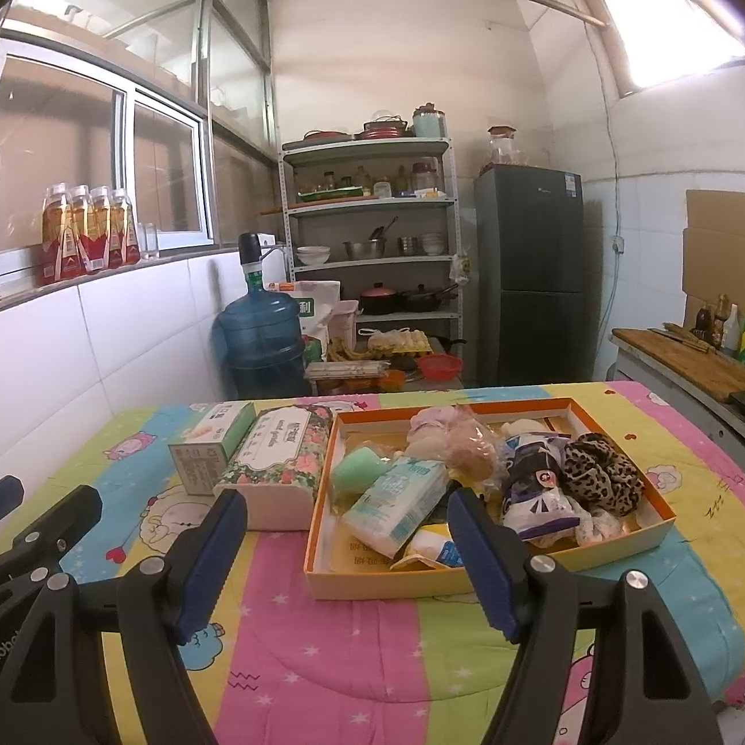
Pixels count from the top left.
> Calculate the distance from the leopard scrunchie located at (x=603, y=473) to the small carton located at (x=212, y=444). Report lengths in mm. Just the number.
343
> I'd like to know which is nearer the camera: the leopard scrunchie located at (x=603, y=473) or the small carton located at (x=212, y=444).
leopard scrunchie
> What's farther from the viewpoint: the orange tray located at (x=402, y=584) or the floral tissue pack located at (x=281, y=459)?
floral tissue pack
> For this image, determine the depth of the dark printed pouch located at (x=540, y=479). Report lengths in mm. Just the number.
233
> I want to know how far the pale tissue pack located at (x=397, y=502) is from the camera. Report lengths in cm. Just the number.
24.1
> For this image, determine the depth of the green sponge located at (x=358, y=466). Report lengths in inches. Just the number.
11.9
